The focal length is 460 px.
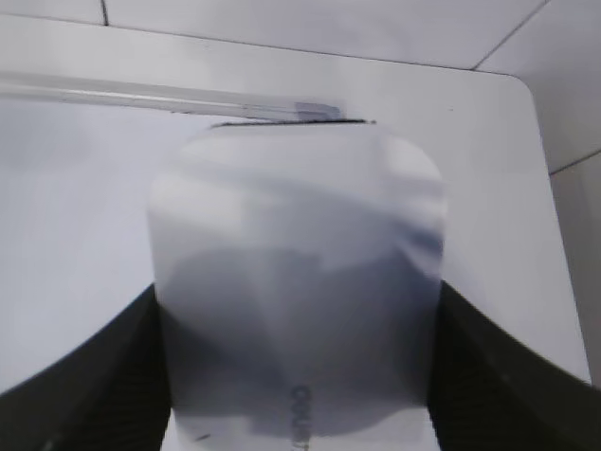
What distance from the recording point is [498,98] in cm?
52.2

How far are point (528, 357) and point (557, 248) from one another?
46.6cm

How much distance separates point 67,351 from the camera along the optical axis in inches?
14.07

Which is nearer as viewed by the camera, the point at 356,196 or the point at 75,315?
the point at 356,196

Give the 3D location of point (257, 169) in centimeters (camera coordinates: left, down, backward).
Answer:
(0.9, -1.2, -10.0)

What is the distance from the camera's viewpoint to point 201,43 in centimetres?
45.7

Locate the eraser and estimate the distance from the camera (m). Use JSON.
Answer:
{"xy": [297, 283], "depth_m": 0.107}

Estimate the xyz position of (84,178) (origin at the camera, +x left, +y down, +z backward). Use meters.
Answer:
(0.182, -0.040, -0.395)

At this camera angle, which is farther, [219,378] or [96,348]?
[219,378]

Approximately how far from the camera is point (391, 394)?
118 mm

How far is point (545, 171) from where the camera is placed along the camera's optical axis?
511 mm

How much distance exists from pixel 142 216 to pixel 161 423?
317 millimetres

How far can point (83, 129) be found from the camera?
1.331 feet

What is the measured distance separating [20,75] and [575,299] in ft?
1.991

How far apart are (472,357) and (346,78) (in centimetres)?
43.9

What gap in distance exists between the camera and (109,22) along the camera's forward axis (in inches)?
17.19

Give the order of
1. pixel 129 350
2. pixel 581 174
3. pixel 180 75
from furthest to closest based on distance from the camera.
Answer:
1. pixel 581 174
2. pixel 180 75
3. pixel 129 350

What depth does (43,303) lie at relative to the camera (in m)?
0.363
